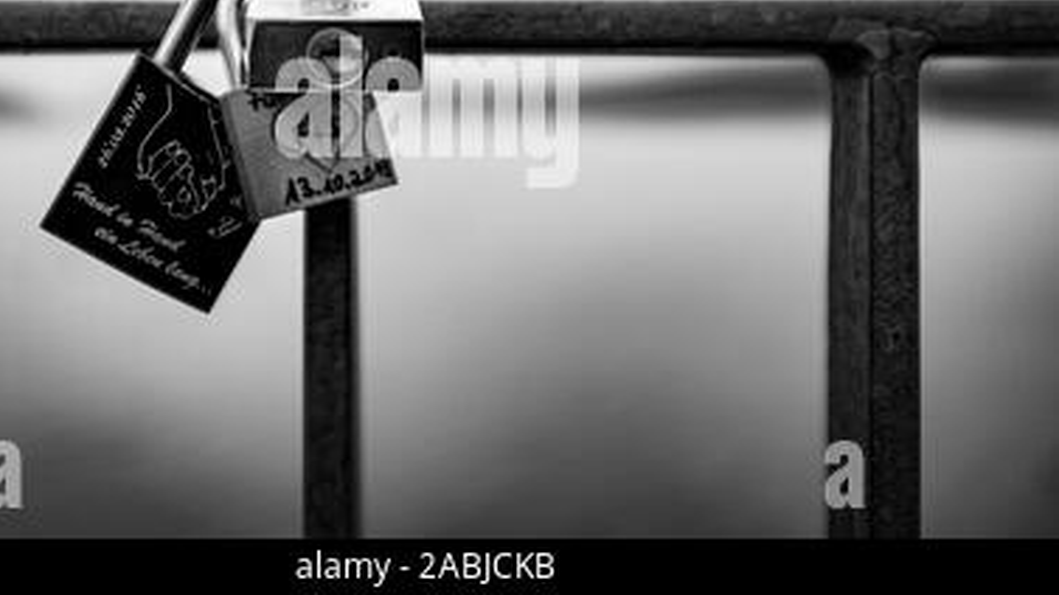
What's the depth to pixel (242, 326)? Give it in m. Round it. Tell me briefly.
Maybe 0.45m.
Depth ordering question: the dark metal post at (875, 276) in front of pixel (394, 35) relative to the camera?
no
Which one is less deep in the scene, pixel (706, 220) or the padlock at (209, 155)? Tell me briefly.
The padlock at (209, 155), by the look of it.
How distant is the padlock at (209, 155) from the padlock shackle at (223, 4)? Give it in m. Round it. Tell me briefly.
Just about 0.03m.
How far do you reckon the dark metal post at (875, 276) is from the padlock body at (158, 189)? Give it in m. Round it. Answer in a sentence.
It comes to 0.16m.
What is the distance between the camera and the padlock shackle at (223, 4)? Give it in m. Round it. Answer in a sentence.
It's roughly 0.39m from the lens.
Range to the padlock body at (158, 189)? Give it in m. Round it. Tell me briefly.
Estimated at 0.38m.
